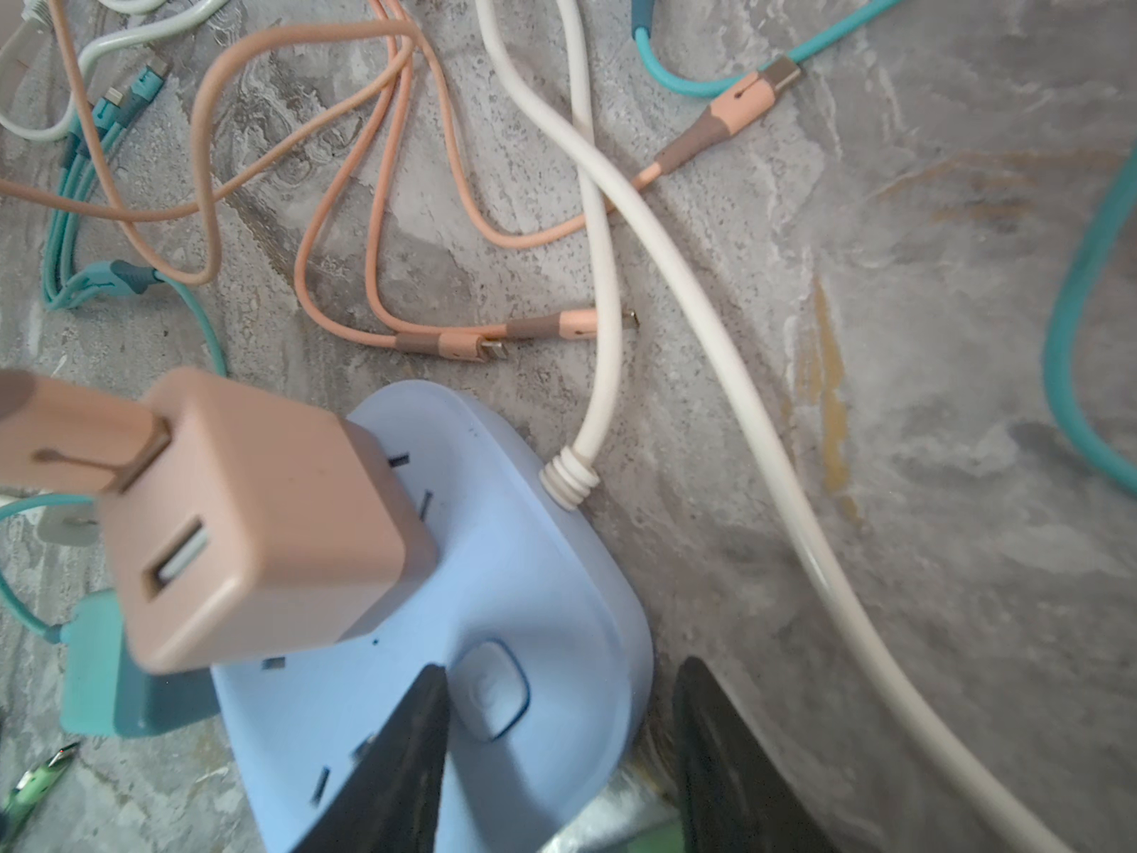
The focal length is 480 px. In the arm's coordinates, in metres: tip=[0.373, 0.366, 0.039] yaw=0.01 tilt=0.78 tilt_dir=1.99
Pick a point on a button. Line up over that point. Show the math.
Button: at (486, 679)
Spot straight below the gripper: (544, 689)
Error right in the image ≈ -0.011 m
Error up in the image ≈ 0.001 m
Image right, in the arm's axes = (cos(yaw), sin(yaw)) = (cos(0.01), sin(0.01)) = (1.000, 0.010)
Image up, in the arm's axes = (-sin(yaw), cos(yaw)) = (-0.010, 1.000)
Move = error right * image right + error up * image up = -0.011 * (1.000, 0.010) + 0.001 * (-0.010, 1.000) = (-0.011, 0.001) m
Target = tip + move = (0.373, 0.366) + (-0.011, 0.001) = (0.362, 0.367) m
Length of the move = sqrt((-0.011)^2 + 0.001^2) = 0.011 m
Lined up before the move (within 0.02 m)? 0.011 < 0.02, so yes
